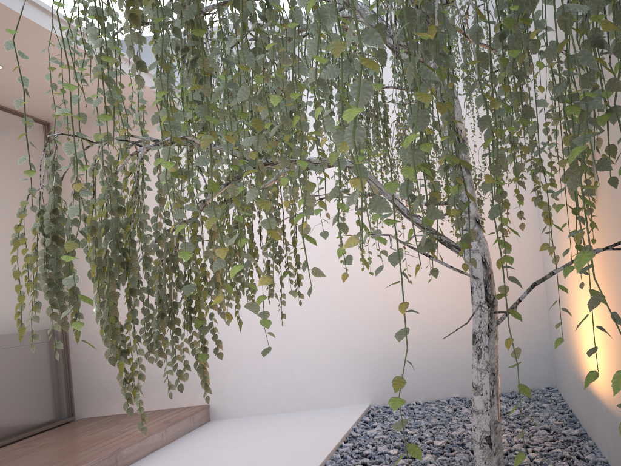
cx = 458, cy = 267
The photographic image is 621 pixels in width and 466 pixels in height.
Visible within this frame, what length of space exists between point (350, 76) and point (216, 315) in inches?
130

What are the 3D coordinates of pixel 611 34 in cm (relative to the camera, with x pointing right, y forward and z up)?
(38, 127, 58)

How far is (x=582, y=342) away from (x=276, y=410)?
8.60 ft

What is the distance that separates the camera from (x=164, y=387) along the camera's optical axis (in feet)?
13.6

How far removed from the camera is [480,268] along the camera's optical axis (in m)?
1.65

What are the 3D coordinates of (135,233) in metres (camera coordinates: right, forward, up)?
(-0.73, 1.16, 0.08)

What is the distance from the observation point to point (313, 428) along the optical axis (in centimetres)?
352

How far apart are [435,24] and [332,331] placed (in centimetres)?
360

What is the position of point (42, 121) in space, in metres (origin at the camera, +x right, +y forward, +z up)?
(-3.38, 4.16, 1.19)

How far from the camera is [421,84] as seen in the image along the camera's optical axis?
818 mm

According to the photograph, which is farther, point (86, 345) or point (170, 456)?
point (86, 345)

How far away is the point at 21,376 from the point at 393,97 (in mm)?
3447

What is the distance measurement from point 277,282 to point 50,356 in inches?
72.3

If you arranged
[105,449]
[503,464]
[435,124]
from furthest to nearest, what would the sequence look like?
[105,449]
[503,464]
[435,124]

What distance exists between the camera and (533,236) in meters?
4.03

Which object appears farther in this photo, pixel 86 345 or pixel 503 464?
pixel 86 345

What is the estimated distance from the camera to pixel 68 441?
3427mm

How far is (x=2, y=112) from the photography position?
381 cm

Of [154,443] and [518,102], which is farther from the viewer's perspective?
[154,443]

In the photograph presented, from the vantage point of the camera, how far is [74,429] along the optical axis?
3767 mm

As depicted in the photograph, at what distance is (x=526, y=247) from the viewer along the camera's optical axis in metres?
4.03

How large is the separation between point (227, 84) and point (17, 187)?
160 inches

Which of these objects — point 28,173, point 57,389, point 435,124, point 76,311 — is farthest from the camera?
point 57,389
